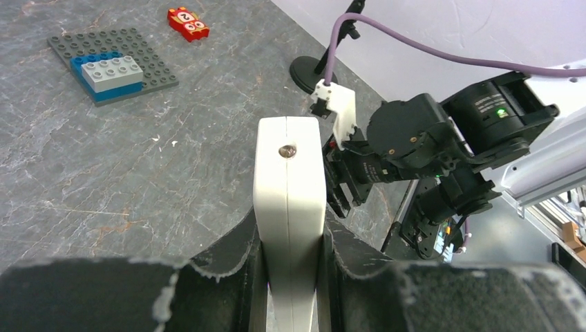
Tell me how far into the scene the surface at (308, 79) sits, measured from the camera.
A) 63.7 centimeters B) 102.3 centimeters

A

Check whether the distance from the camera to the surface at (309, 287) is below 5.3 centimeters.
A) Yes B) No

B

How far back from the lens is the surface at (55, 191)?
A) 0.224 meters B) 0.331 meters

B

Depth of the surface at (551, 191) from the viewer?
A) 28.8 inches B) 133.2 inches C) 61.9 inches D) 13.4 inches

A

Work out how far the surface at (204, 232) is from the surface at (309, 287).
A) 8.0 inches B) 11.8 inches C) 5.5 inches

B

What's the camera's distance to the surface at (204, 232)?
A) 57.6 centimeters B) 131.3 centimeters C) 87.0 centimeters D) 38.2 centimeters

D

